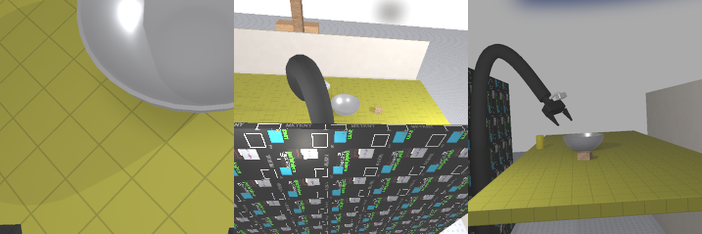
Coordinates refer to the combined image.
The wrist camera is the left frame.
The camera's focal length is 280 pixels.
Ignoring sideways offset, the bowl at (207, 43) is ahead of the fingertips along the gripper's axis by 16.9 cm.
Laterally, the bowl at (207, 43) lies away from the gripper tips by 7.5 cm to the right.
